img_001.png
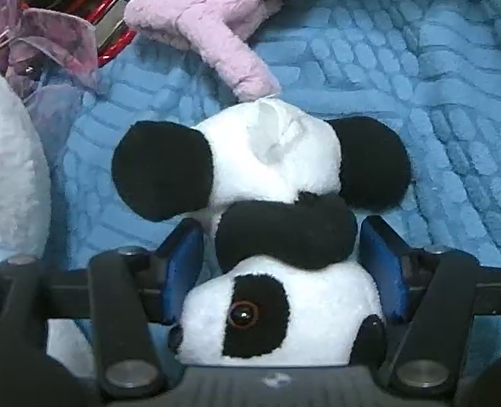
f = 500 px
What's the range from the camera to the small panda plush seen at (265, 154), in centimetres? around 13.2 cm
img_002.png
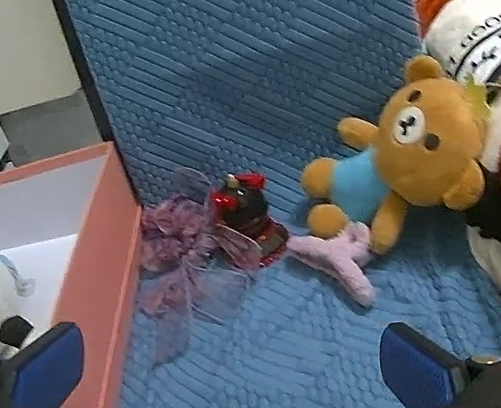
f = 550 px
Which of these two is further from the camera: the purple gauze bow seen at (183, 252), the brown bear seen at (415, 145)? the purple gauze bow
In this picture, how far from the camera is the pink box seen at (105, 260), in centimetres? around 53.1 cm
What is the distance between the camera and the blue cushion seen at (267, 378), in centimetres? around 46.2 cm
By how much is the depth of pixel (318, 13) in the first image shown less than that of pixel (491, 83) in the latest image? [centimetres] 24.2 cm
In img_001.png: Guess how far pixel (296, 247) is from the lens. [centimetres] around 11.5 cm
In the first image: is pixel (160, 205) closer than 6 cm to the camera no
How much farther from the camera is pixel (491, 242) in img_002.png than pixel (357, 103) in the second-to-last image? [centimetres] 26.5 cm
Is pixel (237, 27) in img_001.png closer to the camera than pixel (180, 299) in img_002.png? yes
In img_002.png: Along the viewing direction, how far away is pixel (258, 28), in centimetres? around 55.5 cm
